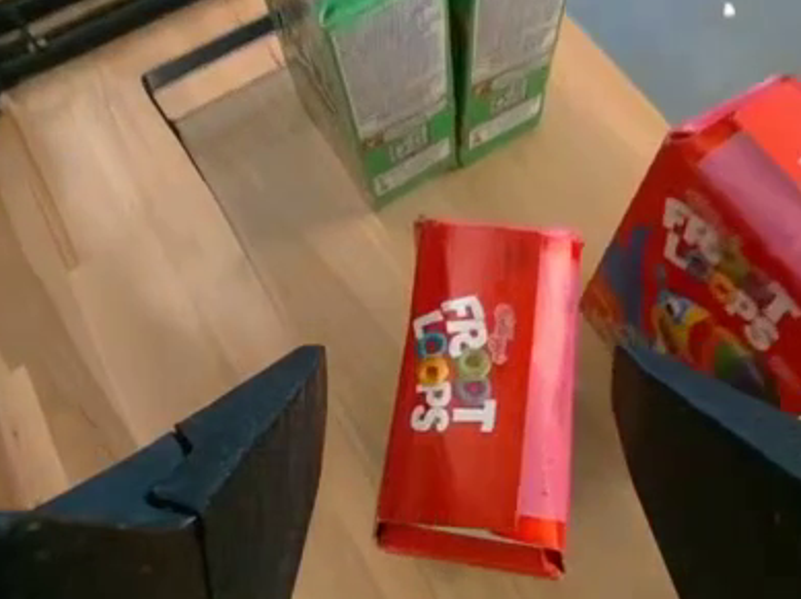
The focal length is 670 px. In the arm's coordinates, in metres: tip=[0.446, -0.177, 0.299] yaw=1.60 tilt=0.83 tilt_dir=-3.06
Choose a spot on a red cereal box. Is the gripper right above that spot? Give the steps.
Red cereal box: pixel (476, 468)
Going straight down, the gripper lands at: (475, 410)
Offset right in the picture ≈ 0.000 m
Offset up in the picture ≈ -0.011 m
Picture right, in the arm's axes = (cos(yaw), sin(yaw)) = (cos(1.60), sin(1.60)) = (-0.029, 1.000)
Picture up, in the arm's axes = (-sin(yaw), cos(yaw)) = (-1.000, -0.029)
Move = offset right · picture right + offset up · picture up = 0.000 · (-0.029, 1.000) + (-0.011) · (-1.000, -0.029) = (0.011, 0.000) m
New position = tip + move = (0.446, -0.177) + (0.011, 0.000) = (0.457, -0.177) m
Distance to move = √(0.011² + 0.000²) = 0.011 m
Lined up (within 0.02 m)? 0.011 < 0.02, so yes
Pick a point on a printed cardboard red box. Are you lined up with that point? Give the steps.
Printed cardboard red box: pixel (787, 272)
Going straight down, the gripper lands at: (475, 410)
Offset right in the picture ≈ 0.073 m
Offset up in the picture ≈ 0.033 m
Picture right, in the arm's axes = (cos(yaw), sin(yaw)) = (cos(1.60), sin(1.60)) = (-0.029, 1.000)
Picture up, in the arm's axes = (-sin(yaw), cos(yaw)) = (-1.000, -0.029)
Move = offset right · picture right + offset up · picture up = 0.073 · (-0.029, 1.000) + 0.033 · (-1.000, -0.029) = (-0.035, 0.072) m
New position = tip + move = (0.446, -0.177) + (-0.035, 0.072) = (0.411, -0.105) m
Distance to move = √((-0.035)² + 0.072²) = 0.080 m
Lined up (within 0.02 m)? 0.080 ≥ 0.02, so no
